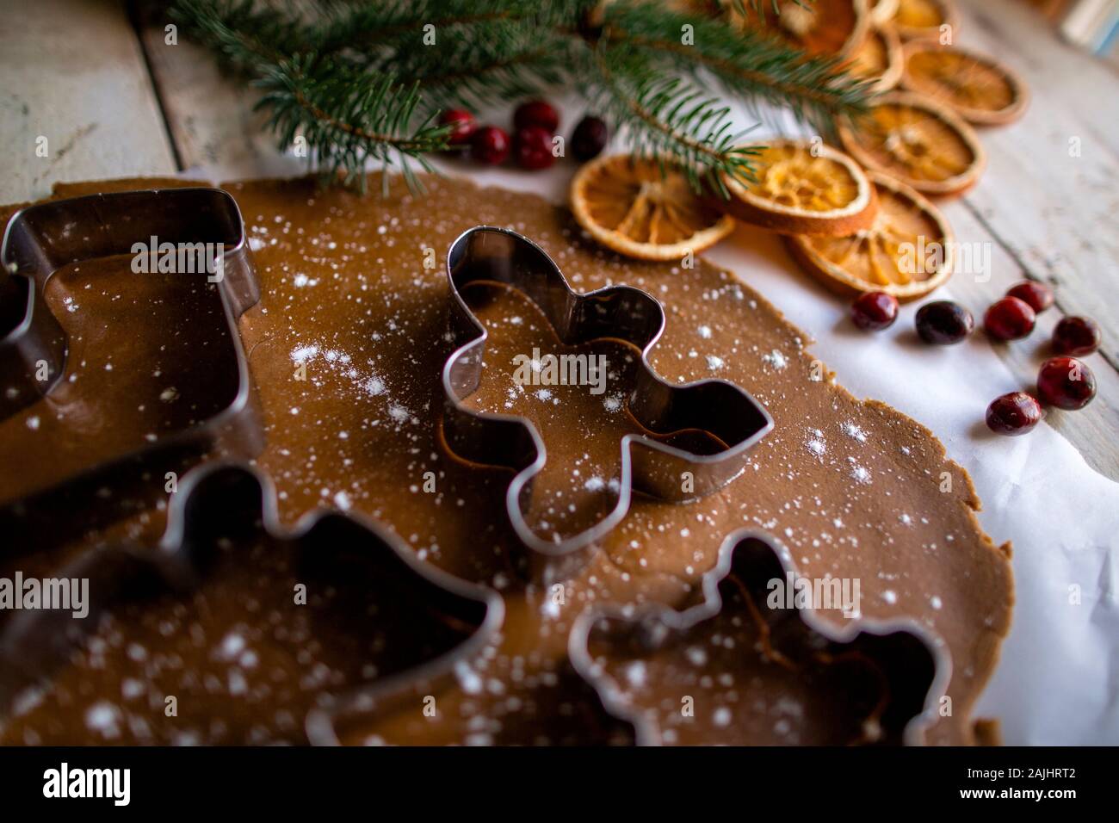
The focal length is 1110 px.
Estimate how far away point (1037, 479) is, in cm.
31.2
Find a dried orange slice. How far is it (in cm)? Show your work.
Pixel: (804, 192)
Endpoints: (726, 186), (874, 196)
Size in pixels = √((874 − 726)² + (196 − 186)²) = 148 px
Actual size ≈ 4.6 cm
Depth = focal length × actual size ÷ size in pixels = 1110 × 4.6 ÷ 148 = 34.5 cm
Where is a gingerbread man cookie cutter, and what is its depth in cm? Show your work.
Pixel: (644, 398)
Endpoints: (448, 287), (724, 485)
Size in pixels = √((724 − 448)² + (485 − 287)²) = 340 px
Actual size ≈ 9.1 cm
Depth = focal length × actual size ÷ size in pixels = 1110 × 9.1 ÷ 340 = 29.7 cm
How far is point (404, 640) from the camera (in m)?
0.266
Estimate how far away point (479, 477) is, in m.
0.291
